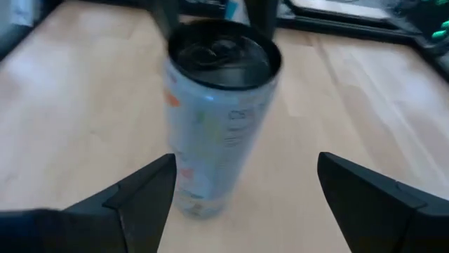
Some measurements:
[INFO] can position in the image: (217,119)
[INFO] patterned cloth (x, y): not found
